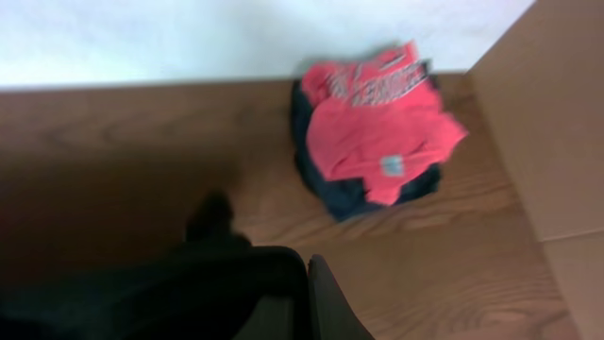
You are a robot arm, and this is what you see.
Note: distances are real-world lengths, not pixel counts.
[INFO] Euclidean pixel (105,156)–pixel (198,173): 167mm
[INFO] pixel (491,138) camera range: 670mm
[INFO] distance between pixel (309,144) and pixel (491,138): 441mm
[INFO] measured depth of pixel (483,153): 652mm
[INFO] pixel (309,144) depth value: 501mm
